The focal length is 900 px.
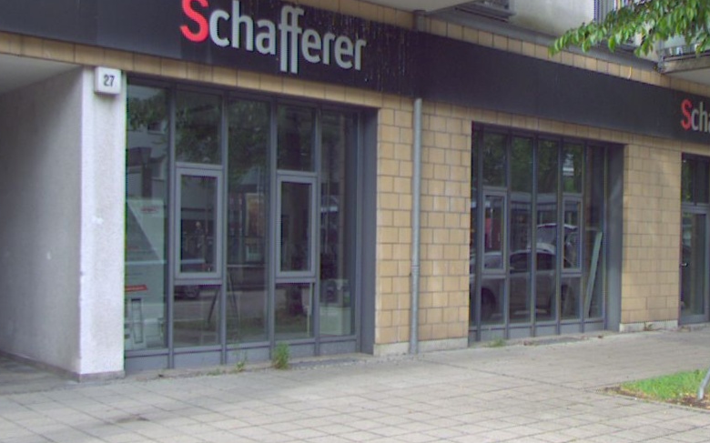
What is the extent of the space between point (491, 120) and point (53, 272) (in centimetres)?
615

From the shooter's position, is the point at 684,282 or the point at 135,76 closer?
the point at 135,76

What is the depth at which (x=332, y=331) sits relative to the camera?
13.6m

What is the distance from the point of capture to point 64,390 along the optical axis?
819 cm

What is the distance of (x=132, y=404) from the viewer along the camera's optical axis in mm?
7661

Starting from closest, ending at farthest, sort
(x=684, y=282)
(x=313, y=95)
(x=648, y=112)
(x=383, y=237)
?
(x=313, y=95), (x=383, y=237), (x=648, y=112), (x=684, y=282)

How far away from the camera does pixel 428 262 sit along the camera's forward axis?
38.1ft

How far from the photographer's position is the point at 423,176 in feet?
38.0

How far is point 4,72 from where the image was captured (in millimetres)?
9333

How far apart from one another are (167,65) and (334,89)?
7.08 ft

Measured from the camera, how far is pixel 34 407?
755 centimetres

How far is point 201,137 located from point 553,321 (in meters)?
7.48

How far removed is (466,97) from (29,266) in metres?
5.78

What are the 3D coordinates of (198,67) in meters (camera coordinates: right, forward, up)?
(-1.62, 9.51, 1.54)

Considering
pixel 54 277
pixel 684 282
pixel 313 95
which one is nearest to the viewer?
pixel 54 277

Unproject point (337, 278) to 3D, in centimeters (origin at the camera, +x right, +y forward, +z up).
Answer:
(-28, 1399, -86)

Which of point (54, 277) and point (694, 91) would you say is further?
point (694, 91)

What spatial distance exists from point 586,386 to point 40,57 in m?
6.14

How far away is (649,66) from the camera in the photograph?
1488 cm

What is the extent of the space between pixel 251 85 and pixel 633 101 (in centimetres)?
701

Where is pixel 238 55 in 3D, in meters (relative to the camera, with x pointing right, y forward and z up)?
(-1.23, 9.63, 1.68)

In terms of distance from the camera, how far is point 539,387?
894cm

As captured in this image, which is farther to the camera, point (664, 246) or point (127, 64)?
point (664, 246)
